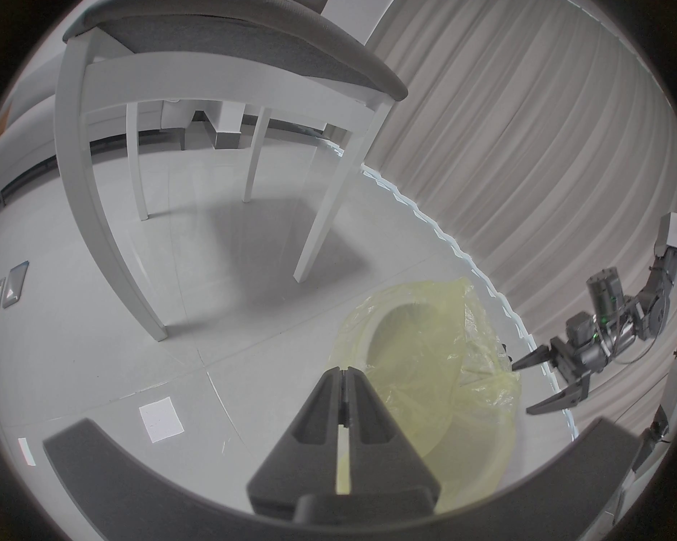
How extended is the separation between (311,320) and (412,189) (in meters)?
1.37

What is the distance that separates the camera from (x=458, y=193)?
1.14m

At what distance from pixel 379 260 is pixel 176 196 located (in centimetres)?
74.9

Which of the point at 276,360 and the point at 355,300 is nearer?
the point at 276,360

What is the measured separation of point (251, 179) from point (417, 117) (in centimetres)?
137.9

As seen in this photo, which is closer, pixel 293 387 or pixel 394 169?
pixel 293 387

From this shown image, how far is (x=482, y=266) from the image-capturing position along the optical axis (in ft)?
3.65

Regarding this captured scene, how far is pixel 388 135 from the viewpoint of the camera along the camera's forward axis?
1338 millimetres

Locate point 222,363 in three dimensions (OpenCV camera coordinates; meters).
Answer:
(-0.206, 0.164, 0.279)

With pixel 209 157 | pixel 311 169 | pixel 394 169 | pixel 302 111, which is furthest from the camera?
pixel 394 169

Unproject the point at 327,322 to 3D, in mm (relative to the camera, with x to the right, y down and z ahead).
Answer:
(-25, 122, 427)

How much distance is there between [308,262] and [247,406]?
1.021 feet

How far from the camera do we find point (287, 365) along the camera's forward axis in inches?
12.90

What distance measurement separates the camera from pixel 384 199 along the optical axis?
3.984ft

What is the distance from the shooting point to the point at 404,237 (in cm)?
92.1

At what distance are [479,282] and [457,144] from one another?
3.226 ft

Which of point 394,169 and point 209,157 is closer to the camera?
point 209,157

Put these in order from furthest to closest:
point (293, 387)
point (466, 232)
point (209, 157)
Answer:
point (466, 232)
point (209, 157)
point (293, 387)

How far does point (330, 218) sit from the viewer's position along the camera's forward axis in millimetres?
346

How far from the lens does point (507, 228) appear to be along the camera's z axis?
3.090ft

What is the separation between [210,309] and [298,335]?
0.19 m

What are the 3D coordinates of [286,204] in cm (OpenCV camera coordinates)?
(-19.6, -25.2, 67.9)

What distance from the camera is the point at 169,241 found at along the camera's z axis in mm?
371
